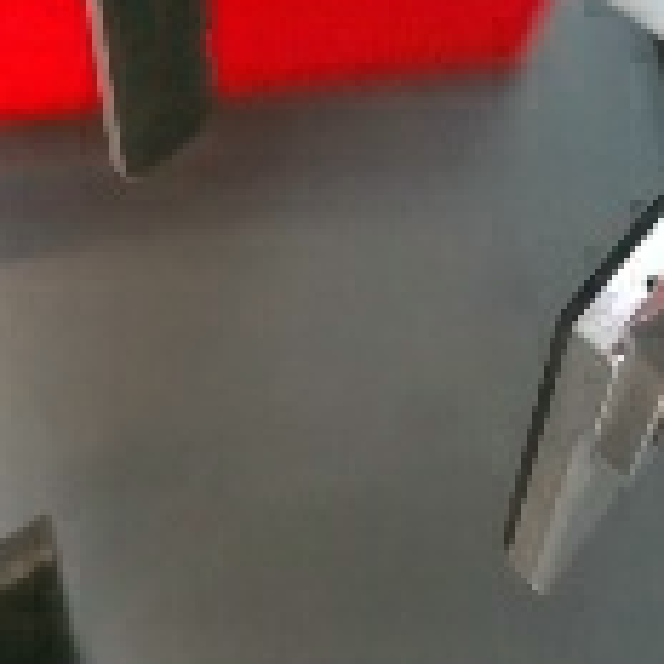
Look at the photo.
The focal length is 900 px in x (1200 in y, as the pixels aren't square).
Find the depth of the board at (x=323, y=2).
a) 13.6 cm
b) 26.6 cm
b)
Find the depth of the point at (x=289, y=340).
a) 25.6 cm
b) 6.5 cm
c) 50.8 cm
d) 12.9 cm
a)
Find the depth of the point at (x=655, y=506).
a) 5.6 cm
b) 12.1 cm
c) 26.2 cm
c)
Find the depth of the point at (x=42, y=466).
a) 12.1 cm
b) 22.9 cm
b)
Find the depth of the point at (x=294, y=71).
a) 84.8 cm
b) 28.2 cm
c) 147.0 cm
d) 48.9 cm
b)
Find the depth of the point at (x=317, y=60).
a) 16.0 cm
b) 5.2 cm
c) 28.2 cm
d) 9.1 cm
c)
